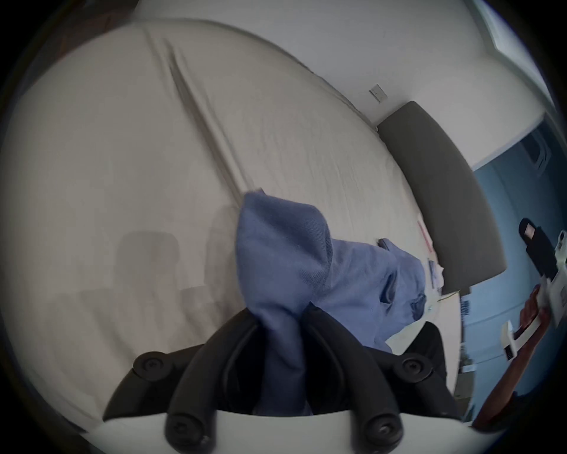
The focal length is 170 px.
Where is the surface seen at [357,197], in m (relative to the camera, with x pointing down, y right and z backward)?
(-0.067, 0.163, -0.344)

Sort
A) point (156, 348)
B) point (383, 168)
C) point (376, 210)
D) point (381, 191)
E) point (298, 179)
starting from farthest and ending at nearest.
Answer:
point (383, 168), point (381, 191), point (376, 210), point (298, 179), point (156, 348)

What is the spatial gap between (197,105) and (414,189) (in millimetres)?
1297

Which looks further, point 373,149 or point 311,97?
point 373,149

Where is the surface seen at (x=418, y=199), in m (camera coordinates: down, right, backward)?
(-0.198, 0.927, -0.908)

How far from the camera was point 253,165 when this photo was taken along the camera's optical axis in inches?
8.15

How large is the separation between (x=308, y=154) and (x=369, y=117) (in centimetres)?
148.5

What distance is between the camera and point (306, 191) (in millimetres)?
247

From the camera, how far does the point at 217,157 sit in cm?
18.0

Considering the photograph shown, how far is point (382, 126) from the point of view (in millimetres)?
1194

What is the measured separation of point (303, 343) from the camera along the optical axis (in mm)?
72

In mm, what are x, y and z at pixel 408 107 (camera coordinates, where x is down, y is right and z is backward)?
(-1048, 1088, -942)

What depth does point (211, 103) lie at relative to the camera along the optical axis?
0.681 ft

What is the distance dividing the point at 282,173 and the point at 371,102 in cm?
151.5

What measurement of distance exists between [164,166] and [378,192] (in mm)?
515

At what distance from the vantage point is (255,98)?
0.283 meters

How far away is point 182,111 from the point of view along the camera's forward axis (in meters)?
0.171

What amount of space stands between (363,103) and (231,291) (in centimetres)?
164.7

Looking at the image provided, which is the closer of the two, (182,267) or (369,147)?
(182,267)

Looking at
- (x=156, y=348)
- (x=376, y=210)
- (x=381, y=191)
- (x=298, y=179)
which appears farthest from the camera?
(x=381, y=191)

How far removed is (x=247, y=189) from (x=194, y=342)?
164 millimetres

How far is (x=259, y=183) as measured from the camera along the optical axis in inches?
7.88

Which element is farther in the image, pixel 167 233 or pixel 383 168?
pixel 383 168
